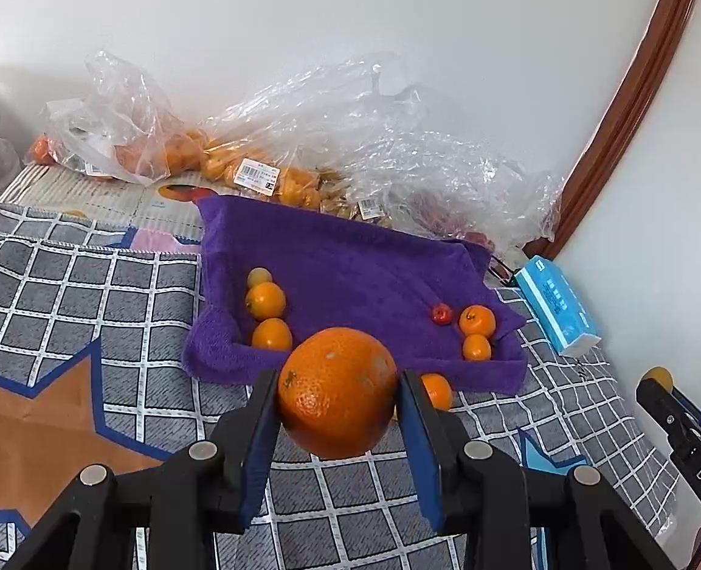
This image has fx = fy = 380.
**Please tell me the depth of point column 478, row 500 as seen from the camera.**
Roughly 2.5 in.

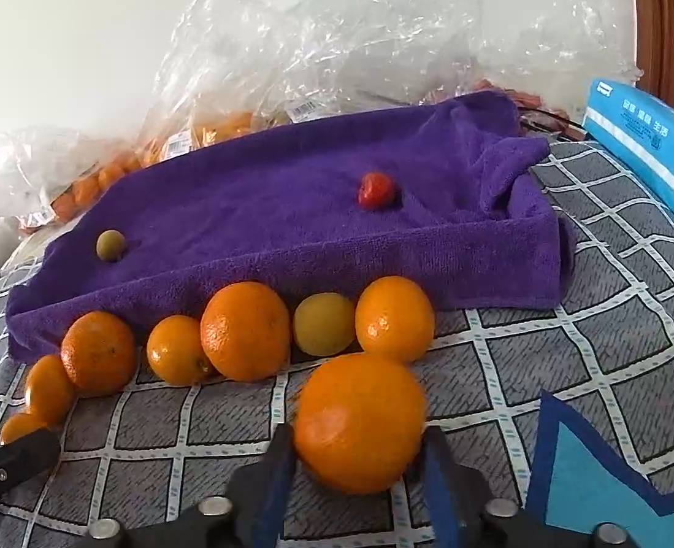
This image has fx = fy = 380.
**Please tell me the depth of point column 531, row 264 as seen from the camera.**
Roughly 5.7 in.

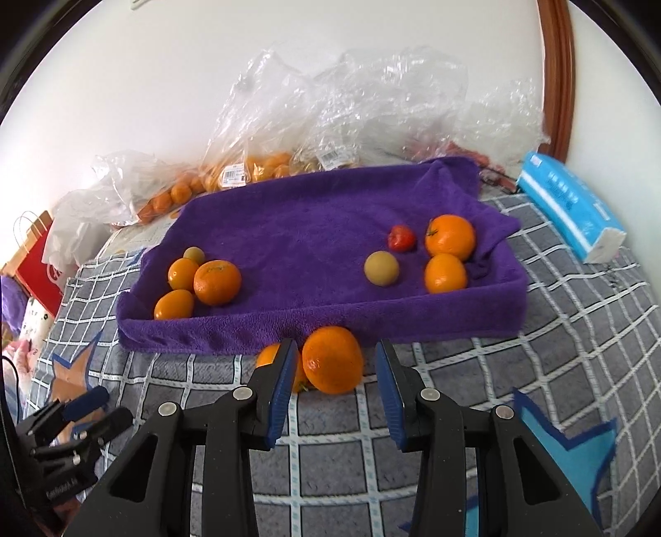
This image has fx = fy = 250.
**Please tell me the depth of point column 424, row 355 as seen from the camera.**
Roughly 6.2 in.

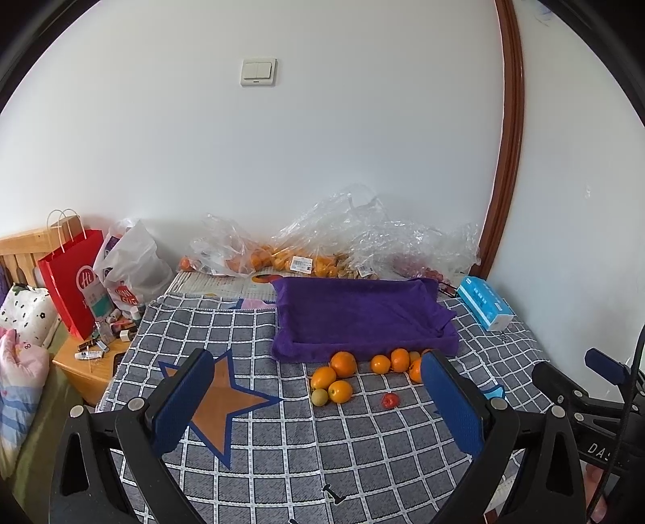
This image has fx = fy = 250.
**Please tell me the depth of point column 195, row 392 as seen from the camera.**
Roughly 3.3 in.

